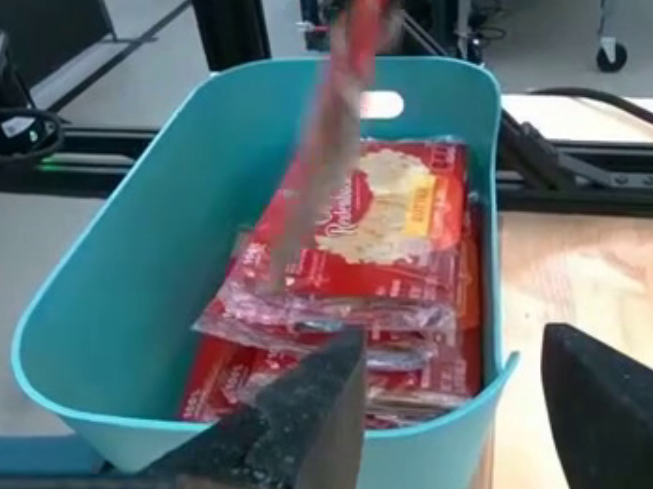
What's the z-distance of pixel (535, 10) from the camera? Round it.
About 279 cm.
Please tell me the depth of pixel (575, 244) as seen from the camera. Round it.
About 40 cm.
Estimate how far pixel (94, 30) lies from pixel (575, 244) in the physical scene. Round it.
About 314 cm.
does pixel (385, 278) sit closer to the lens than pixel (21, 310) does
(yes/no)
Yes.
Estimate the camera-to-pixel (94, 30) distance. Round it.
About 307 cm.
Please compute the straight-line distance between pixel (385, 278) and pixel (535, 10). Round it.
About 293 cm.
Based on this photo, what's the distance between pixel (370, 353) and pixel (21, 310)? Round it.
About 162 cm.
